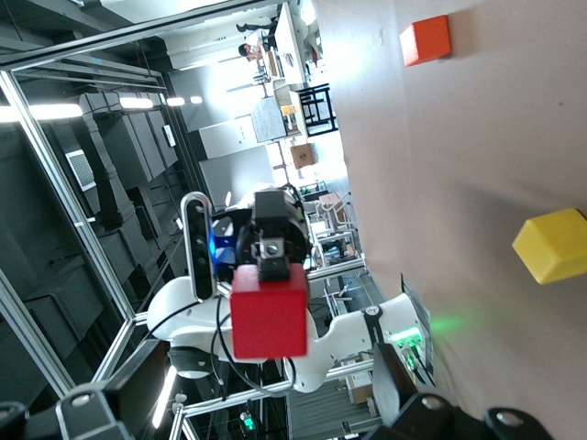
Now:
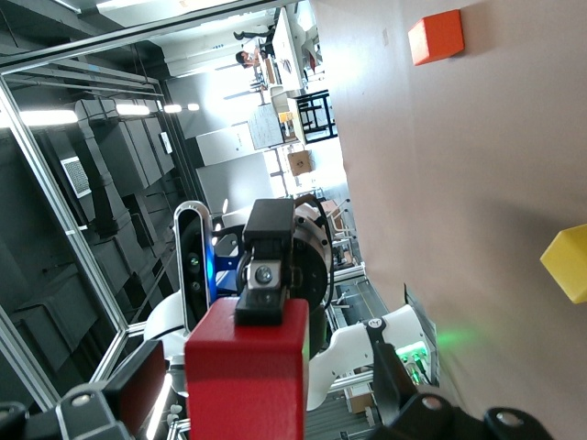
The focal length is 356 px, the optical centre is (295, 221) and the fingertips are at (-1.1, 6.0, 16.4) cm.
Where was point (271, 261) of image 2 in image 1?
[276, 238]
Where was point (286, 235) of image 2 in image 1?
[284, 218]
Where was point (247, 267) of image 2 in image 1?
[258, 243]
